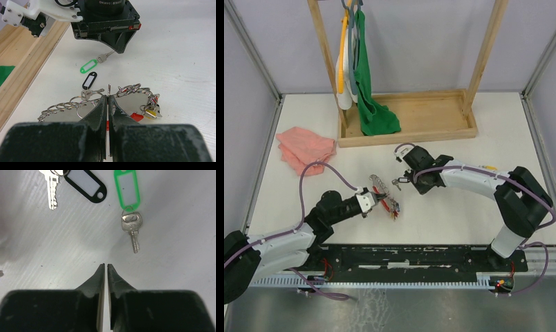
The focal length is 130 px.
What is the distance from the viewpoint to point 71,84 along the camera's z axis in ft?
1.02

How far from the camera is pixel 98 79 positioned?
0.971 ft

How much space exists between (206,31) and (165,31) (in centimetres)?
8.3

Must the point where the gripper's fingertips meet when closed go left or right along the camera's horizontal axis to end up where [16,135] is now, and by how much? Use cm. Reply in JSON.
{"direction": "left", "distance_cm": 2.1}

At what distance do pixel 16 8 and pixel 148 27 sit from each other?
28.5cm

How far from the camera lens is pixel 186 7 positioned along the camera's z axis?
1.104ft

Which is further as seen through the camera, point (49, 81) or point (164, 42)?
point (49, 81)

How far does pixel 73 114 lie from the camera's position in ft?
0.62

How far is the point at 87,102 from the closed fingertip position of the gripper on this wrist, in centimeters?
4.5

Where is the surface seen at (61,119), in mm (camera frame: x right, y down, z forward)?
(-71, 56, 191)

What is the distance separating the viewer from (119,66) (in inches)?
11.76

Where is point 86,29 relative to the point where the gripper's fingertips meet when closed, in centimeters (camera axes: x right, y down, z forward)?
(-2.9, -8.6, 2.3)

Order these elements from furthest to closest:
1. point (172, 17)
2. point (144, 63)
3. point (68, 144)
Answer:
point (172, 17), point (144, 63), point (68, 144)

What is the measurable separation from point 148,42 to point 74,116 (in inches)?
9.20

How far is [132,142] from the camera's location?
0.03m

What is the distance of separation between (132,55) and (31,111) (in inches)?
10.51

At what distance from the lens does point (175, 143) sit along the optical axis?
0.100 ft

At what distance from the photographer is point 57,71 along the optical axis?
348 millimetres

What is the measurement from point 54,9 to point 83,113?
14.0 cm

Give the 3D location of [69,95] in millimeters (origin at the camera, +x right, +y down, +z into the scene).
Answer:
(-93, 32, 297)

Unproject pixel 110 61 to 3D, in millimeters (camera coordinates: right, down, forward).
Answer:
(1, -45, 313)

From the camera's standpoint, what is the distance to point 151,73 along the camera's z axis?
0.874 ft

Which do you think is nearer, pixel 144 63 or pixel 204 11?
pixel 144 63

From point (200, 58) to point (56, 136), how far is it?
0.967 ft

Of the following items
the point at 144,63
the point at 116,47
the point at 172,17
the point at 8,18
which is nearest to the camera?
the point at 8,18

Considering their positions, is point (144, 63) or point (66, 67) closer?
point (144, 63)

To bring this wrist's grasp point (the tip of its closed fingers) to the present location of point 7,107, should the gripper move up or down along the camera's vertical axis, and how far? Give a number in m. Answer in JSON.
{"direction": "down", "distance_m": 0.044}
